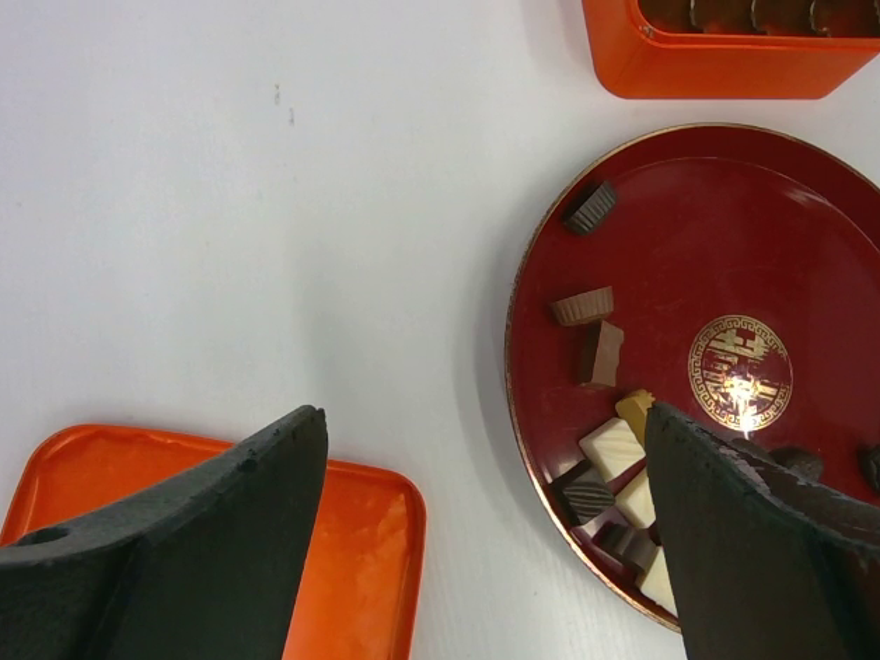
1. Relative to the round tan emblem at 740,365, how far left/right, up/down and forward/back is the orange compartment box at 653,63, using the camera's directions?
Left by 53 millimeters; up by 179 millimeters; back by 5 millimeters.
2. With fingers that open to 32 millimeters, is the round tan emblem at 740,365 narrow enough for the gripper to close around it? Return a boolean.
False
3. the spot where the round tan emblem at 740,365 is: what camera-relative move (left/right, up/down, forward/back) gets the red plate at 751,244 there?
Left by 16 millimeters; down by 76 millimeters; back by 21 millimeters.
